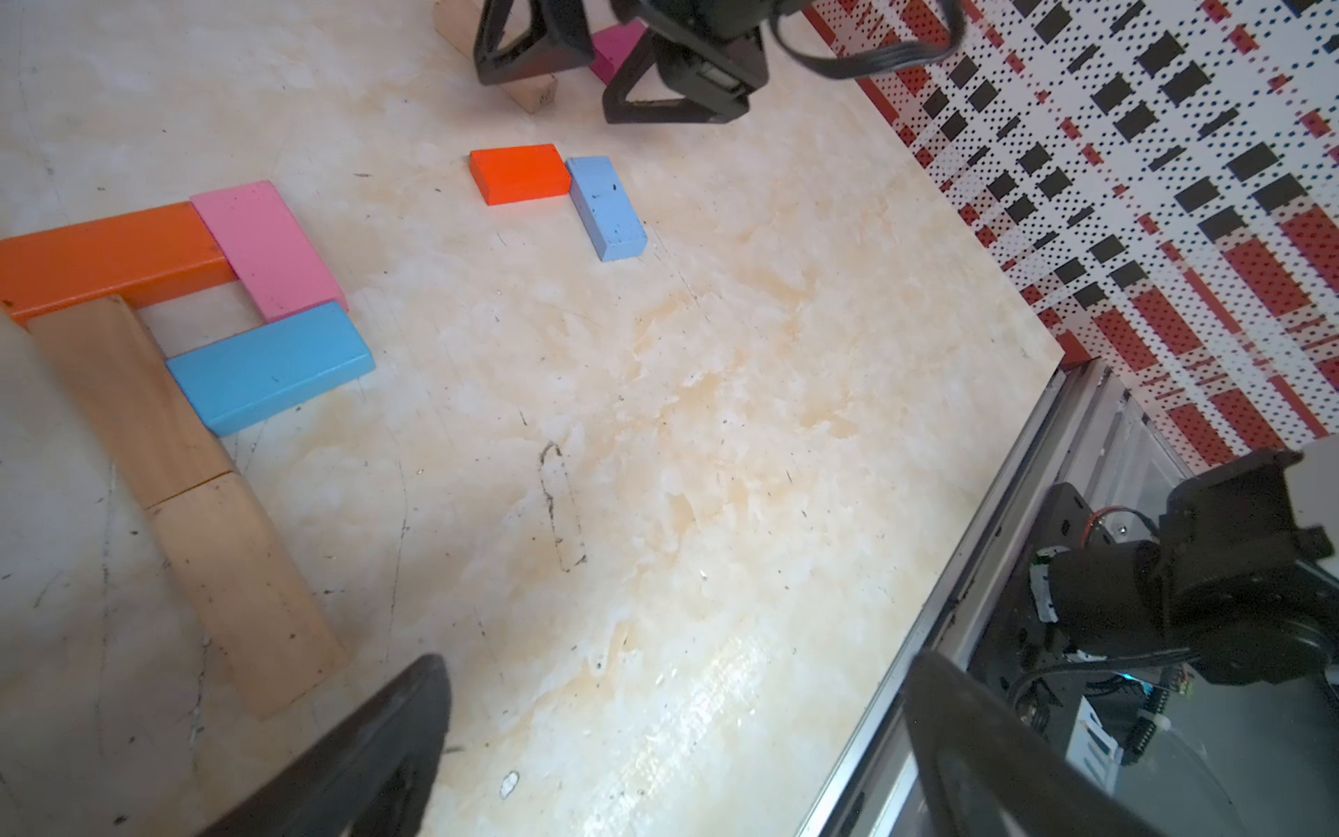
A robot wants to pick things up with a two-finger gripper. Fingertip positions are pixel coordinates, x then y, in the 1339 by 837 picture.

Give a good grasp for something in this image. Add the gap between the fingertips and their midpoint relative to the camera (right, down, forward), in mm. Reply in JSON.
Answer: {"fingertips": [[561, 146], [615, 273]], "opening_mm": 90, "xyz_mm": [-54, -118, 287]}

